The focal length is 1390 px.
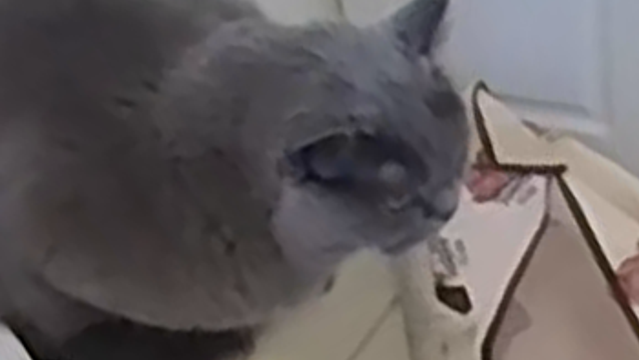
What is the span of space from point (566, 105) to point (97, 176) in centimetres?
90.4

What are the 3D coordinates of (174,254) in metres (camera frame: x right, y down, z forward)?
(-0.077, 0.040, 0.757)

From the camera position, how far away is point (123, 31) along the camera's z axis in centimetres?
79.3

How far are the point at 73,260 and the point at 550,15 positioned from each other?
925mm

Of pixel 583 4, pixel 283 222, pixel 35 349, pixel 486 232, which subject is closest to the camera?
pixel 283 222

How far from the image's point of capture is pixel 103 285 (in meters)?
0.780

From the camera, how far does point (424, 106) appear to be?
725mm

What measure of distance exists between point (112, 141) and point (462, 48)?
95.3cm

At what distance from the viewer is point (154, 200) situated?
0.745 metres

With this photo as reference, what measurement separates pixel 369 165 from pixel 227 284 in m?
0.120

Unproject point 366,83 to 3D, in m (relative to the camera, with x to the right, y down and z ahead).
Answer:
(0.024, -0.050, 0.719)

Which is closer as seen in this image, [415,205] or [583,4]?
[415,205]

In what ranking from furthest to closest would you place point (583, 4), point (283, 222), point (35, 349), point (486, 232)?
point (583, 4) > point (486, 232) > point (35, 349) > point (283, 222)

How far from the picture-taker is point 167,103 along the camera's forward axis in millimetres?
754

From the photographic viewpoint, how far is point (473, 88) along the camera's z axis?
61.32 inches

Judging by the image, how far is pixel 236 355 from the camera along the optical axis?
850 mm

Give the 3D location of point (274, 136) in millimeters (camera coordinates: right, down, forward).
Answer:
(-23, -22, 711)

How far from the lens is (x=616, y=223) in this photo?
4.513 feet

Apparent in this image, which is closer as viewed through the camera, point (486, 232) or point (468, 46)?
point (486, 232)

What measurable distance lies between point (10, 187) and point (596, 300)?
0.823 m

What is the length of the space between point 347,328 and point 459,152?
24.5cm

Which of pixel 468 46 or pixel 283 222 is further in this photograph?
pixel 468 46

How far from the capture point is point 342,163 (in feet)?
2.284
